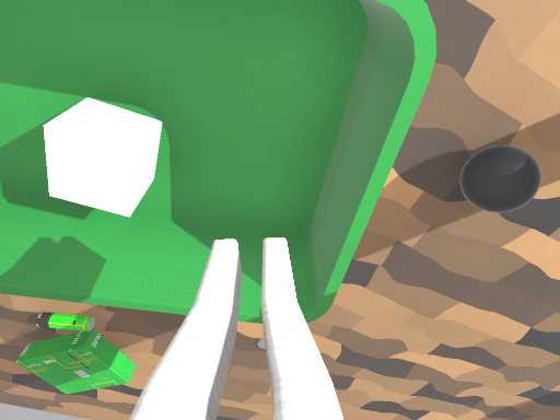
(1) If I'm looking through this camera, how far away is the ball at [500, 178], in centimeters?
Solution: 18.7 centimetres.
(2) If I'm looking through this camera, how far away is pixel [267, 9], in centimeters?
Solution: 16.8 centimetres.
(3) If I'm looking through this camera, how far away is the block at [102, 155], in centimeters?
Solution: 17.0 centimetres.
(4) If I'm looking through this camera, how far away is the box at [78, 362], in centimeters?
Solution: 34.4 centimetres.
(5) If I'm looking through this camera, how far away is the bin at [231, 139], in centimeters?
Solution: 21.2 centimetres.
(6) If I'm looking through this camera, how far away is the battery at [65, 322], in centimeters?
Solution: 32.0 centimetres.
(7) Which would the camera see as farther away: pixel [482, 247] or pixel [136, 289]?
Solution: Pixel [482, 247].
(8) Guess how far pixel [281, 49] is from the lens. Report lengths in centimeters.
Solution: 17.9 centimetres.
